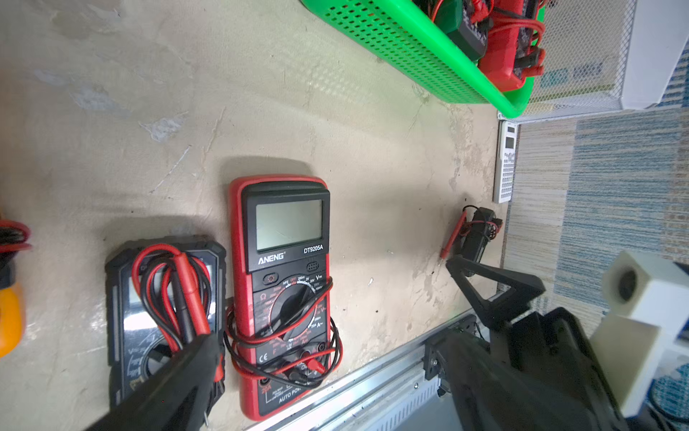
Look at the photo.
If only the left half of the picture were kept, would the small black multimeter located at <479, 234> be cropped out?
yes
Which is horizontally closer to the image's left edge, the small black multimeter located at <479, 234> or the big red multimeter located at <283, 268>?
the big red multimeter
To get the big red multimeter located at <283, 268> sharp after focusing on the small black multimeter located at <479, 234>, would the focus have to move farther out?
no
